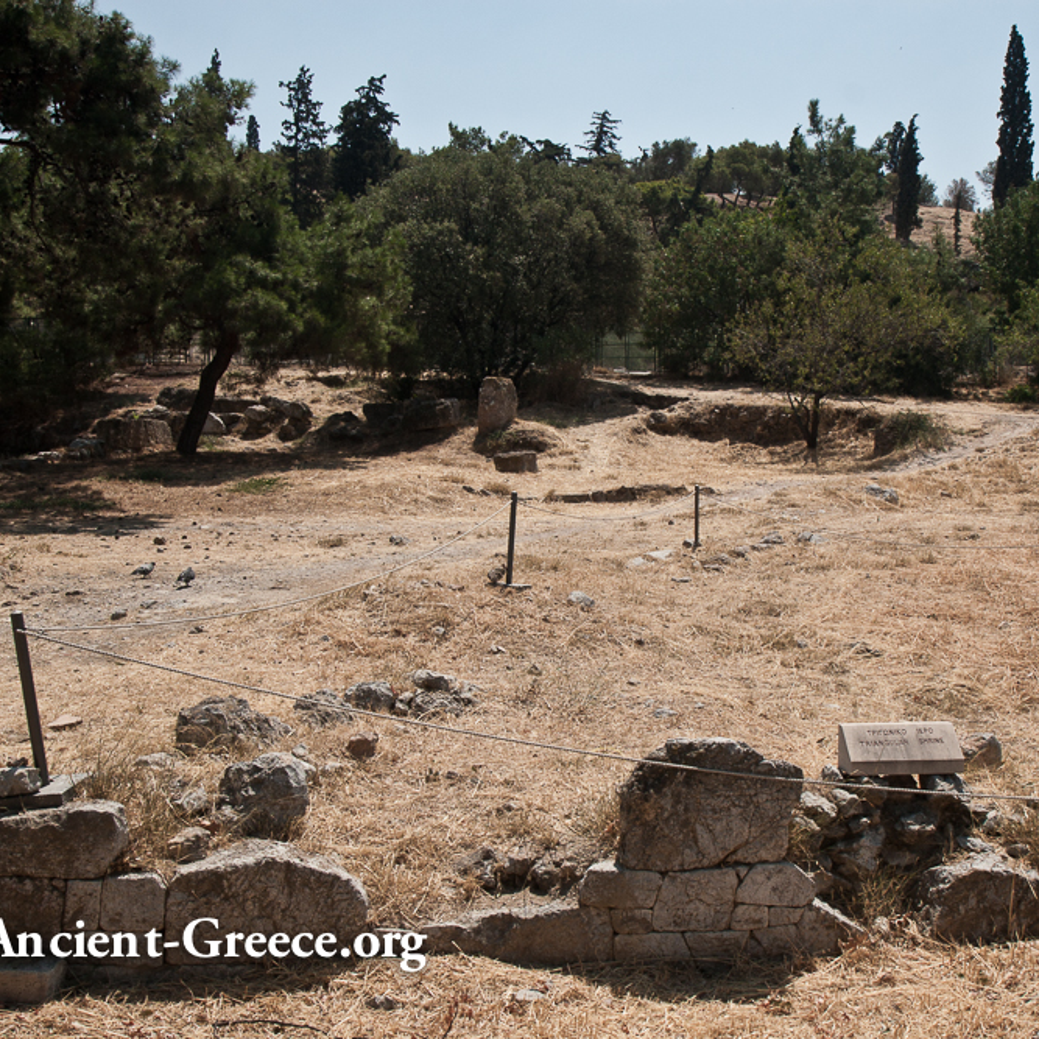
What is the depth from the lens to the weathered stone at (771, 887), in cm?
463.7
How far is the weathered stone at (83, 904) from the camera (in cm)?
423.0
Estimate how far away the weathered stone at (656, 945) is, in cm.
453.9
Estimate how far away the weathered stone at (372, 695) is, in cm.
665.2
